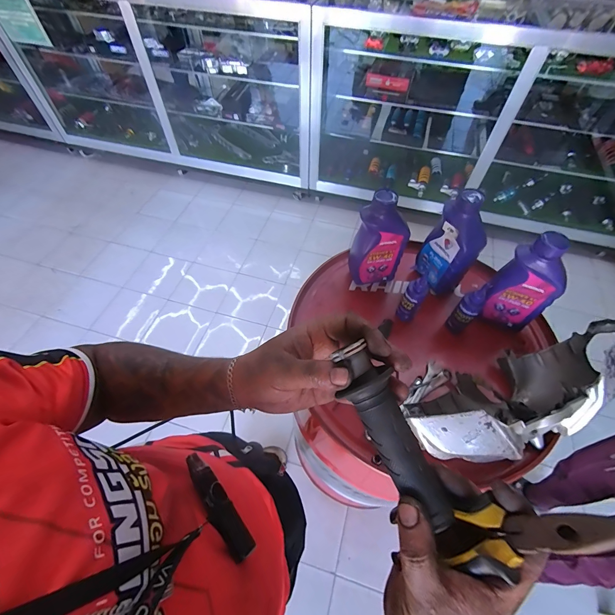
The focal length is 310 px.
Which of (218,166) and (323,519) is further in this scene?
(218,166)

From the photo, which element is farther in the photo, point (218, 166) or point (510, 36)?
point (218, 166)

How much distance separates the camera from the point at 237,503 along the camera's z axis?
1.365 feet

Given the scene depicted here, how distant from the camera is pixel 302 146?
6.697 feet

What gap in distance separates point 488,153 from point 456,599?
6.633 ft

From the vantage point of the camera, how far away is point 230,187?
2309mm

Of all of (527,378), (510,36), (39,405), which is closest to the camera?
(39,405)

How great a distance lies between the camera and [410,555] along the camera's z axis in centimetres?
20.5

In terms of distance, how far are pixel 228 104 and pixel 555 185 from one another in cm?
222.4

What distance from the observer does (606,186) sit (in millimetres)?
1927

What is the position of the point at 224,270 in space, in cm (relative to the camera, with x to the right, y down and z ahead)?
(-54.6, -24.4, 206.1)

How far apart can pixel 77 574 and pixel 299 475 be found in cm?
130.1

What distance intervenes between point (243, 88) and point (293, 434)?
212.3cm

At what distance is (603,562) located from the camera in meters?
0.795

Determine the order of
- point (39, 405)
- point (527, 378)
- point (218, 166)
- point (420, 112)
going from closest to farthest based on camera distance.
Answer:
point (39, 405) < point (527, 378) < point (420, 112) < point (218, 166)

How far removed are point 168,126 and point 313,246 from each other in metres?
1.289

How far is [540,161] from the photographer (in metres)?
1.870

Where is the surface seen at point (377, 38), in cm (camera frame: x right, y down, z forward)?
(37.7, -144.1, 168.3)

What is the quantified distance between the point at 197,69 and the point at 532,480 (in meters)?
2.857

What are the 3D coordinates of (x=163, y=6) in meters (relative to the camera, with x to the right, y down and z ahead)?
(-0.763, -1.598, 1.668)

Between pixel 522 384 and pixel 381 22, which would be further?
pixel 381 22

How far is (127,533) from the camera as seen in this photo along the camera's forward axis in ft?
0.750

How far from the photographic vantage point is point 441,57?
1674mm
